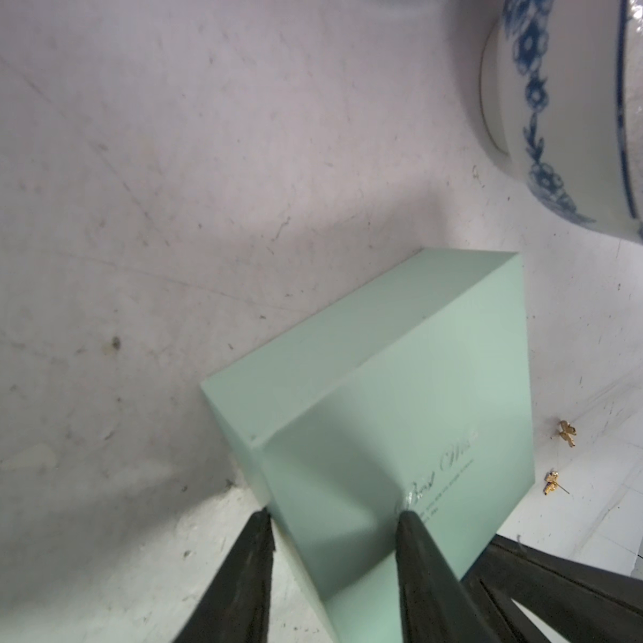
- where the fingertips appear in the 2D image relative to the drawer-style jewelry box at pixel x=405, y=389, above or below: below
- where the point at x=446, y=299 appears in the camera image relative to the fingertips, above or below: above
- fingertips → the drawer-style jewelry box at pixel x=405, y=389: 41 mm
